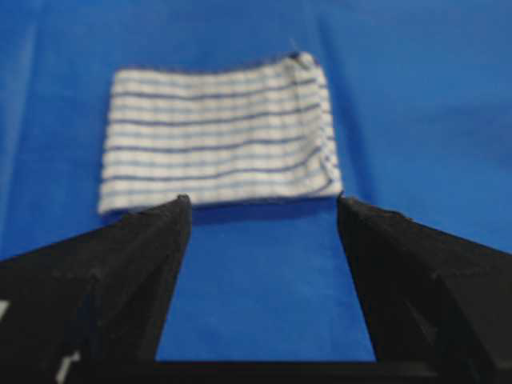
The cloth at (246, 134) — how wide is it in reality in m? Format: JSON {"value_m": 0.183}
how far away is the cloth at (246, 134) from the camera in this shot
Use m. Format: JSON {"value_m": 0.409}
